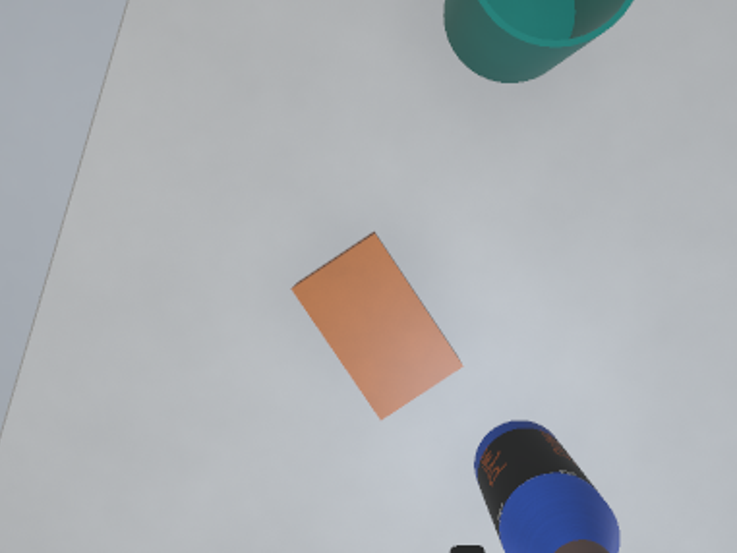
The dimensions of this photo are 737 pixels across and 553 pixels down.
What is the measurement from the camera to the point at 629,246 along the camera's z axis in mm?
423

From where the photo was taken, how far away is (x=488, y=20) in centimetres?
31.6

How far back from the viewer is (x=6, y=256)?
118.0 centimetres

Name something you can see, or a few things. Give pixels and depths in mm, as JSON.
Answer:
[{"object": "block", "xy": [378, 325], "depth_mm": 398}, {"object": "bottle", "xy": [548, 515], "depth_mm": 326}]

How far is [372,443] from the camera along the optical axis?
43.6 cm

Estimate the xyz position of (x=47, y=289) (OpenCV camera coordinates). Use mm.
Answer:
(-187, 7, 425)

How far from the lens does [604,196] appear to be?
42.0 cm

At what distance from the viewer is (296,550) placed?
44.3cm

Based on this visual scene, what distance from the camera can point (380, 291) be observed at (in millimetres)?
396

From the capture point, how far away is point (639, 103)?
414 mm

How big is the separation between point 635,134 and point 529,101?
0.065 m

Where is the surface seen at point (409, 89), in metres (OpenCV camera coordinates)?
(0.024, -0.108, 0.413)
